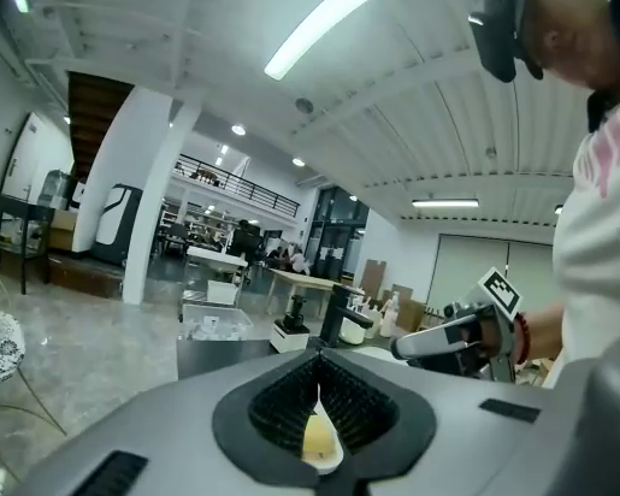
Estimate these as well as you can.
quick check: pixel <409, 208> or pixel <220, 296> closer to cam?
Pixel <220, 296> is closer.
quick check: pixel <263, 122> or pixel <435, 302> closer to cam?
Pixel <263, 122> is closer.
From this vantage point, how far off is pixel <473, 167>?
It's roughly 195 centimetres from the lens.
Taking 380 centimetres as the threshold, is pixel <177, 282> beyond it from the camera? (Y/N)
N
Let me know the depth of pixel <412, 148>.
It's about 217 centimetres away.
